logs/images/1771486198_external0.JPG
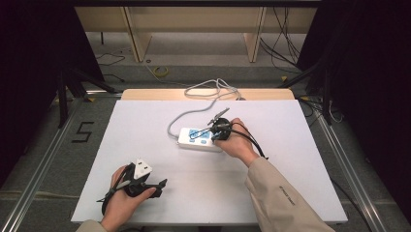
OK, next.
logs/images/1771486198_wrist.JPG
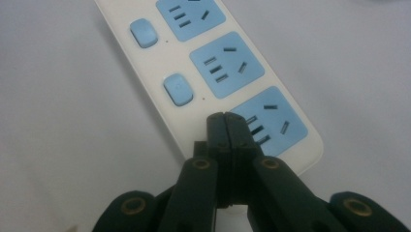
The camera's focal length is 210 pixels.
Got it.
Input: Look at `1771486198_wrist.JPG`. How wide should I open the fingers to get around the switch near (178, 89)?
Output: Approx. 13 millimeters.
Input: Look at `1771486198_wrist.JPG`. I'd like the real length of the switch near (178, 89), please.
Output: Approx. 19 millimeters.
